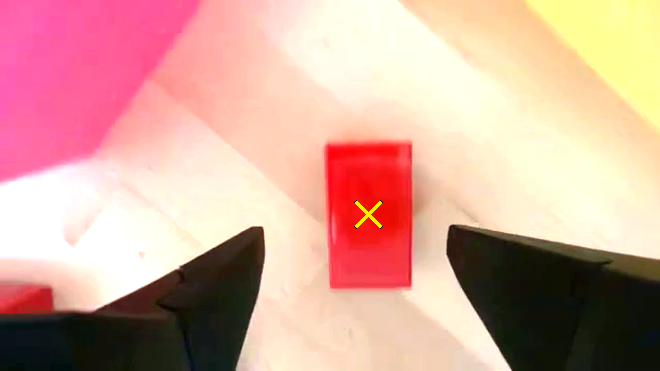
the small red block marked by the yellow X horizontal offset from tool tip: Right: 5 millimetres
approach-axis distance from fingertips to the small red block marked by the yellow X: 26 millimetres
